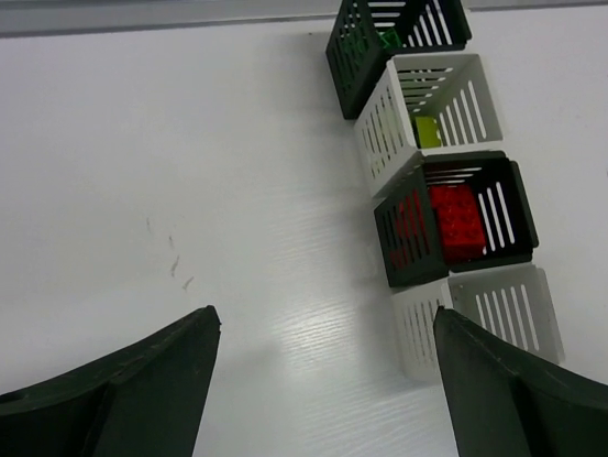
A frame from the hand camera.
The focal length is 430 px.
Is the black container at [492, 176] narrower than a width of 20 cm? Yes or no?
Yes.
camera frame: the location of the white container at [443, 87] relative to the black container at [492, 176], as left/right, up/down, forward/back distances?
3.2 cm to the left, 8.5 cm up and 3.1 cm forward.
